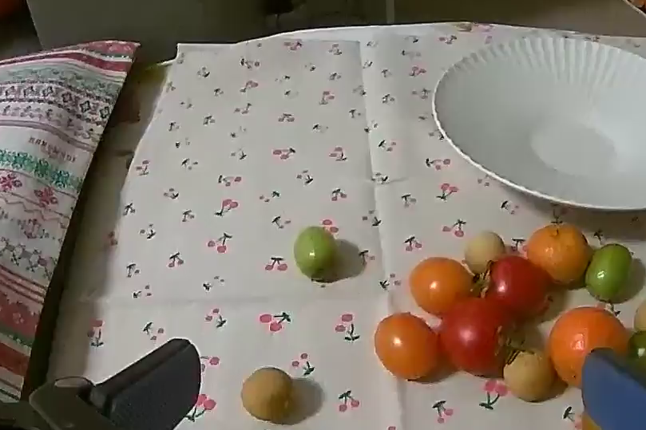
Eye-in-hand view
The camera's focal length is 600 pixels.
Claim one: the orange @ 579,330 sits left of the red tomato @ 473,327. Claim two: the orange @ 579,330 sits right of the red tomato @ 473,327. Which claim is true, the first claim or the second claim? the second claim
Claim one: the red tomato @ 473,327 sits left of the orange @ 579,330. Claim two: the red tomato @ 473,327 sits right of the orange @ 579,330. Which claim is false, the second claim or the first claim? the second claim
